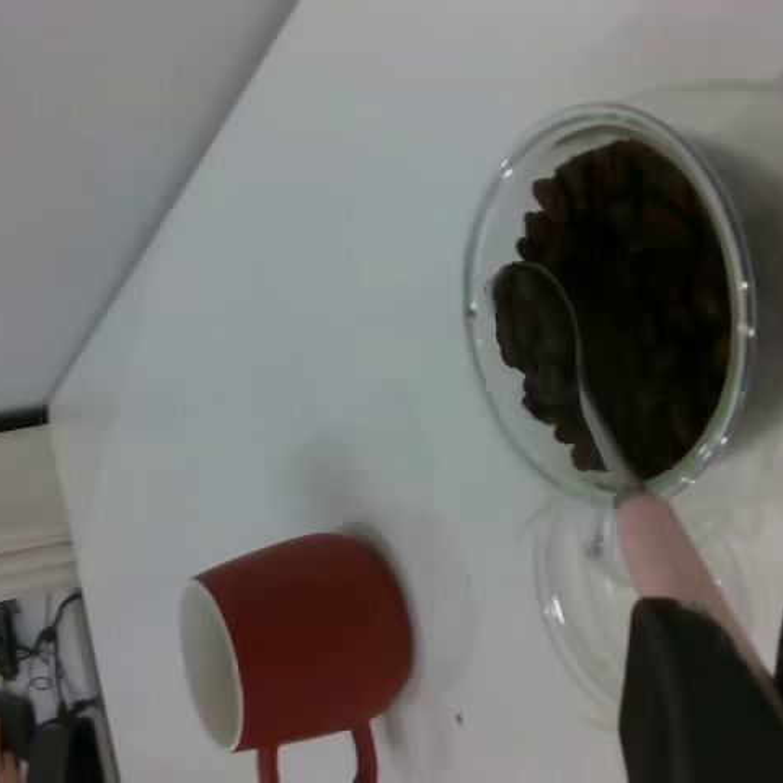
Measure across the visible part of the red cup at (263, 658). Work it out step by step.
Physical size ≈ 10.9 cm
Opposite edges: (183, 658), (411, 658)
Apparent size = 411 − 183 = 228 px
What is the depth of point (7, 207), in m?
0.608
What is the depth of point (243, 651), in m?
0.410
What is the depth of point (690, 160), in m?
0.203
